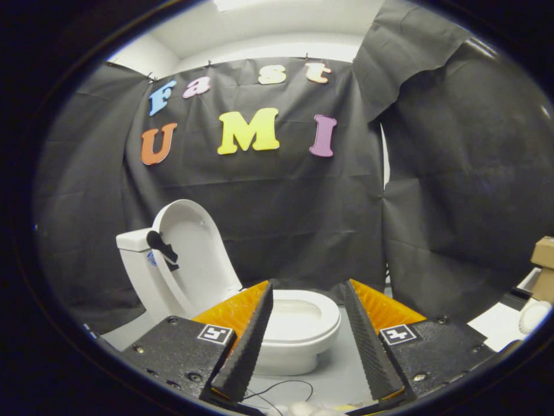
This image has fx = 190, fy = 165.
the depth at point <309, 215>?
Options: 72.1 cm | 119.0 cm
119.0 cm
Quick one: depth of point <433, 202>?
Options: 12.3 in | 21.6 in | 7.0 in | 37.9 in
21.6 in
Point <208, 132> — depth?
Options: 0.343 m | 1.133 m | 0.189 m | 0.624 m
1.133 m
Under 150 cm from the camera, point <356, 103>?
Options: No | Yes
Yes
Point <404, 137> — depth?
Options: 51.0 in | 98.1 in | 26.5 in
26.5 in
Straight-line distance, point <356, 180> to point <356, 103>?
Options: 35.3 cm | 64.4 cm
64.4 cm
